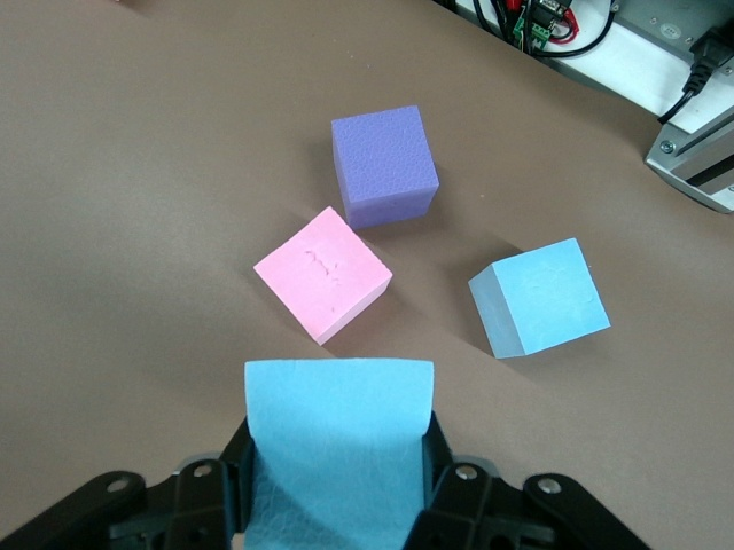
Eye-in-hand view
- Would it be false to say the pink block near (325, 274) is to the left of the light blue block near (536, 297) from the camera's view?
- no
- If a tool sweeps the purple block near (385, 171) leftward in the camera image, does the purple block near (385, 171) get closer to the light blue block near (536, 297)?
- no
